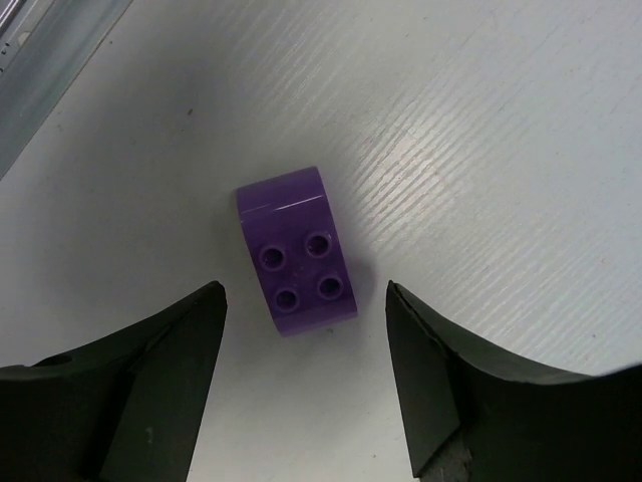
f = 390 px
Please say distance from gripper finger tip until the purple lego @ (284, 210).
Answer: Approximately 34 mm
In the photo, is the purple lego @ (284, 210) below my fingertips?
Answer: No
